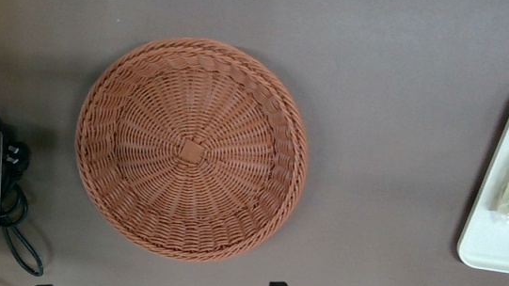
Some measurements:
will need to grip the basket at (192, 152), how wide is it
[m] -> 0.288 metres.
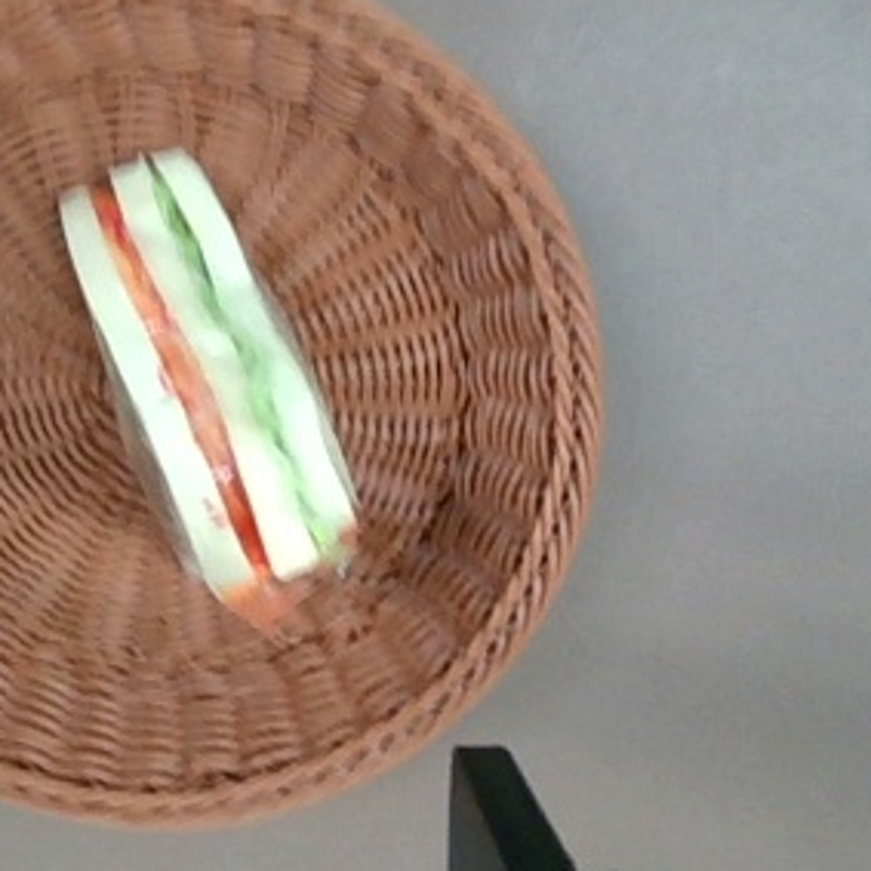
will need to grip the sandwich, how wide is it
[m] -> 0.053 metres.
